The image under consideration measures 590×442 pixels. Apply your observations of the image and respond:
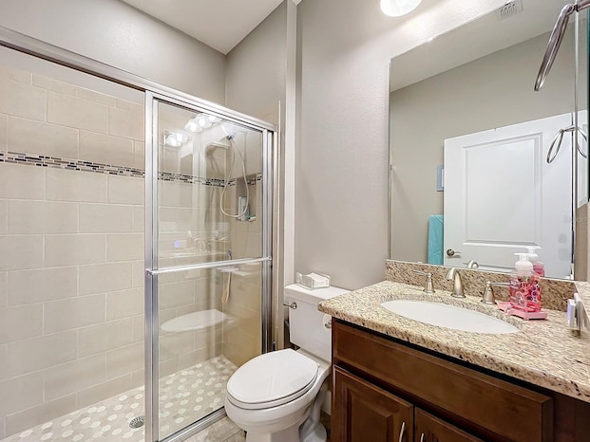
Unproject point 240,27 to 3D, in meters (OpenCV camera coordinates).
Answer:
(-0.43, -1.56, 2.08)

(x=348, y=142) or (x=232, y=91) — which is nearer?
(x=348, y=142)

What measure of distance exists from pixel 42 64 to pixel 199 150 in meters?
1.00

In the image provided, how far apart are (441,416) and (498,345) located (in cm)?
24

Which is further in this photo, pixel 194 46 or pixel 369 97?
pixel 194 46

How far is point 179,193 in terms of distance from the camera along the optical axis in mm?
1584

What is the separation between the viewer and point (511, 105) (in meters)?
1.03

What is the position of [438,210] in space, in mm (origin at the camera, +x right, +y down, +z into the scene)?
(678, -52, 1229)

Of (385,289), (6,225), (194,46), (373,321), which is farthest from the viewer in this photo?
(194,46)

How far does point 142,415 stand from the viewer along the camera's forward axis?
1649 mm

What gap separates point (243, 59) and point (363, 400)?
2499 mm

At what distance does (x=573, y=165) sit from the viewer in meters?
0.91

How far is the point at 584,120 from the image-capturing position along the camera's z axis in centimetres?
87

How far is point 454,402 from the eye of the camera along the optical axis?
66cm

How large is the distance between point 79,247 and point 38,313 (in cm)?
42

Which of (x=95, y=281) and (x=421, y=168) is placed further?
(x=95, y=281)

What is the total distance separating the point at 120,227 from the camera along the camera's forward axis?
1827 mm

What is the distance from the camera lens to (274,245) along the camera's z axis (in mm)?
1911

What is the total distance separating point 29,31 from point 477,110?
2.44 meters

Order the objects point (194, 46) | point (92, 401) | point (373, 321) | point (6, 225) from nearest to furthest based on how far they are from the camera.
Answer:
point (373, 321) < point (6, 225) < point (92, 401) < point (194, 46)

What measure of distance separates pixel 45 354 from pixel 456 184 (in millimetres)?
2450

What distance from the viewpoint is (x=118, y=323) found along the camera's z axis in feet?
5.98

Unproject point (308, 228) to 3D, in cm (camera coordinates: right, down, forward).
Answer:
(9, 5, 179)
